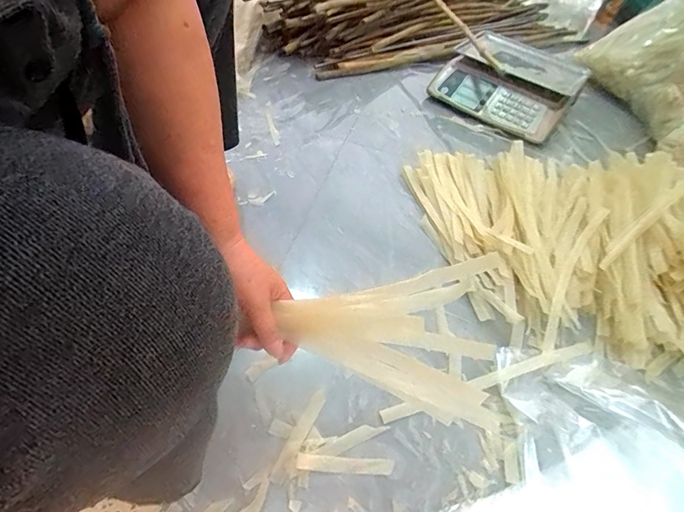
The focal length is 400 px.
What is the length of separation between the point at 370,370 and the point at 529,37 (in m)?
1.65

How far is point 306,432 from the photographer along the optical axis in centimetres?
49.0

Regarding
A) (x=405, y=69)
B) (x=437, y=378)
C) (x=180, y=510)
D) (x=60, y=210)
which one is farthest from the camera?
(x=405, y=69)

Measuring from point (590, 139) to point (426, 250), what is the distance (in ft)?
2.29

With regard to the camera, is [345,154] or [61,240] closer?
[61,240]

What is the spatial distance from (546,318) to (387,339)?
370 millimetres

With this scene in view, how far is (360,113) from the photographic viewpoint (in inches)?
40.82

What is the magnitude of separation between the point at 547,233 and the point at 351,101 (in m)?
0.60

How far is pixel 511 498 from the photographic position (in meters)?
0.47

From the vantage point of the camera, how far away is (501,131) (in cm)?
101.6

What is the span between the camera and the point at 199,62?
326 mm

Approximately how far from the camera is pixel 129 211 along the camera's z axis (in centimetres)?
17.8

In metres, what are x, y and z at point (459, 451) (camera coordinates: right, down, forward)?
(0.148, 0.247, 0.502)

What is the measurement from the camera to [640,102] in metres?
1.09

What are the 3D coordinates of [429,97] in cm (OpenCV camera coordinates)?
(25.4, -46.1, 115.4)

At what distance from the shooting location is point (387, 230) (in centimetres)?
75.1

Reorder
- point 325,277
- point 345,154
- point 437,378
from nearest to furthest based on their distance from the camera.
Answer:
point 437,378, point 325,277, point 345,154

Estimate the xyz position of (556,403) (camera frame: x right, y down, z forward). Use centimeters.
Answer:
(29.8, 20.4, 55.2)

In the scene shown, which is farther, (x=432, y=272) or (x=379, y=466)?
(x=379, y=466)

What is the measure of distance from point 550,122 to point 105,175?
108.0 centimetres

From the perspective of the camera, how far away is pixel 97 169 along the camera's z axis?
0.561 feet

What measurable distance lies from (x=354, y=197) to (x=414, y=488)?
1.696 ft

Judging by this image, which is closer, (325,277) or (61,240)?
(61,240)
